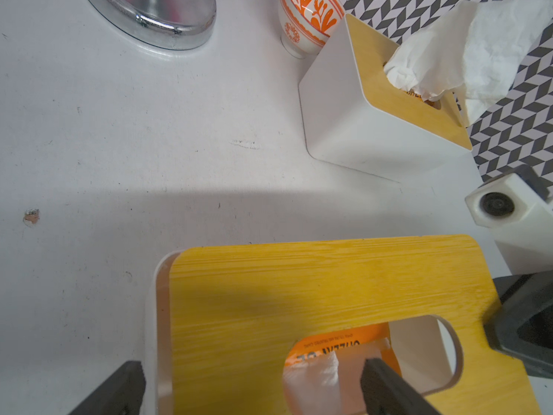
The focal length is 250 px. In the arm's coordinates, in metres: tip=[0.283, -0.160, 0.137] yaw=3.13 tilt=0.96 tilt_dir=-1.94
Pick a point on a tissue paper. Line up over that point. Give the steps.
Tissue paper: pixel (464, 54)
Spot straight below the gripper: (224, 362)
Error right in the picture ≈ 0.223 m
Error up in the picture ≈ 0.253 m
Picture right, in the arm's axes = (cos(yaw), sin(yaw)) = (cos(3.13), sin(3.13)) = (-1.000, 0.012)
Picture up, in the arm's axes = (-sin(yaw), cos(yaw)) = (-0.012, -1.000)
Move = error right * picture right + error up * picture up = 0.223 * (-1.000, 0.012) + 0.253 * (-0.012, -1.000) = (-0.226, -0.250) m
Target = tip + move = (0.283, -0.160) + (-0.226, -0.250) = (0.057, -0.410) m
Length of the move = sqrt((-0.226)^2 + (-0.250)^2) = 0.337 m
Lined up before moving (within 0.02 m)? 0.337 >= 0.02, so no
